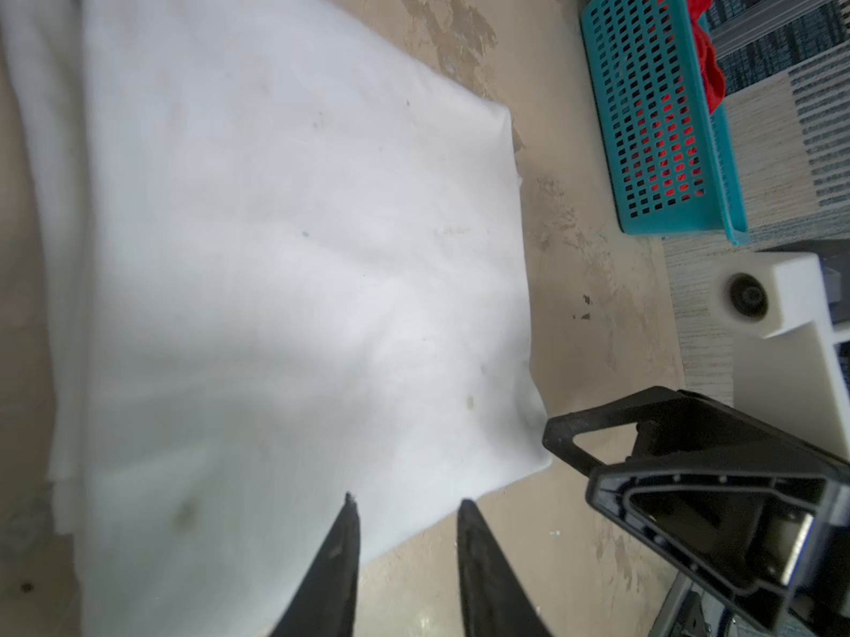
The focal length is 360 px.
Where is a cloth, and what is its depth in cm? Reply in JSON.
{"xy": [287, 288], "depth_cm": 12.3}
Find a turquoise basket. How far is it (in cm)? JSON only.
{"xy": [666, 143], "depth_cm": 40.5}
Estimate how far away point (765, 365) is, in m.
0.17
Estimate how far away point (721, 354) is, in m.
0.58
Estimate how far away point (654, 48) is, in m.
0.40
